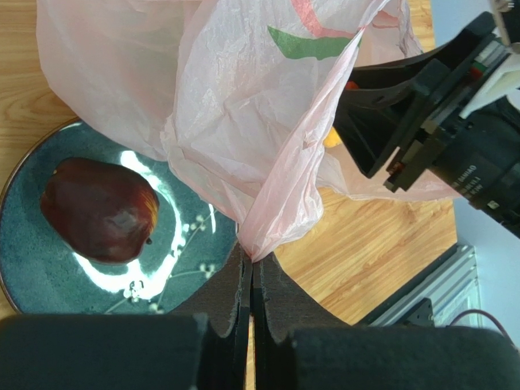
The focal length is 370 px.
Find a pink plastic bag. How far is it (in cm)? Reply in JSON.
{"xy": [202, 72], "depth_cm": 14.0}
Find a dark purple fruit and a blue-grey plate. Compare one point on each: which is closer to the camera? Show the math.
Dark purple fruit: pixel (100, 204), depth ≈ 25.7 cm
Blue-grey plate: pixel (54, 281), depth ≈ 29.6 cm
Compare the depths: 25.7 < 29.6
Closer: dark purple fruit
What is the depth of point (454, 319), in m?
0.749
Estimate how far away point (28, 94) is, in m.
0.293
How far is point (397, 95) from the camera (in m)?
0.211
